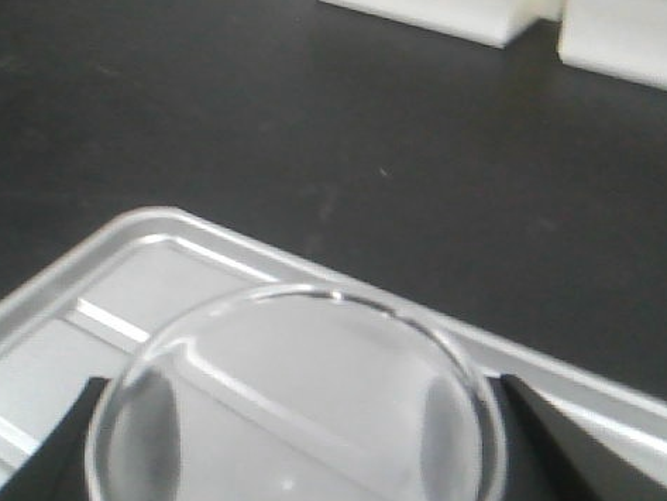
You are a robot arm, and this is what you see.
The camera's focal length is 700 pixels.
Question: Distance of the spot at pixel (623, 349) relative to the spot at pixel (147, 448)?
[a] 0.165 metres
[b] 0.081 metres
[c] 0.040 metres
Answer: a

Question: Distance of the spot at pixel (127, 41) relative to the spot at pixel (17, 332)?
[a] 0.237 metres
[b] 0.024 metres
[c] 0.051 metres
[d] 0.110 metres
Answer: a

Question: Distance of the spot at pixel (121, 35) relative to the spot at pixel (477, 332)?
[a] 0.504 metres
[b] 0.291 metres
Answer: b

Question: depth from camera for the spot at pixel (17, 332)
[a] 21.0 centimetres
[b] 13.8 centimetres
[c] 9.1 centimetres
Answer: a

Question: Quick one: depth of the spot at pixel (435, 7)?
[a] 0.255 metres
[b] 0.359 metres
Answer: b

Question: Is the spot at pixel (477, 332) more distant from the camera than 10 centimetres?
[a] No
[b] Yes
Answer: b

